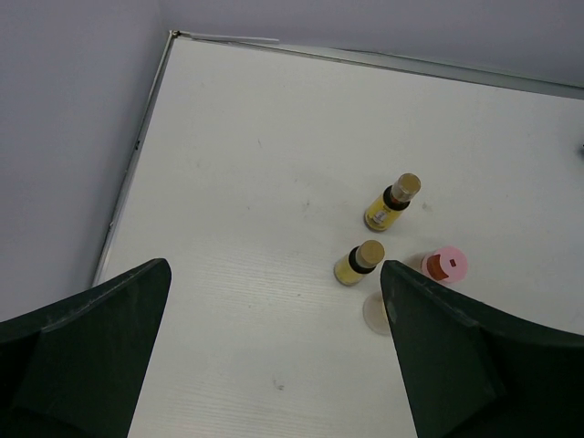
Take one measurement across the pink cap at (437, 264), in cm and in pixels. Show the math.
True size ≈ 5.4 cm
Endpoints: (422, 264), (467, 264)
Size in pixels = 467 − 422 = 45 px
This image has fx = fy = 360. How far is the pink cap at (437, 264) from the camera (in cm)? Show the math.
Depth = focal length × true size ÷ size in pixels = 360 × 5.4 ÷ 45 = 43.2 cm
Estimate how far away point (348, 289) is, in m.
0.535
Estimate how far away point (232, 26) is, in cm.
65.5
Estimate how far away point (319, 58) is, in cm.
66.1
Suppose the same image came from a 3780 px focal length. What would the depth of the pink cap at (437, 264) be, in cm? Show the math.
Depth = focal length × true size ÷ size in pixels = 3780 × 5.4 ÷ 45 = 453.6 cm
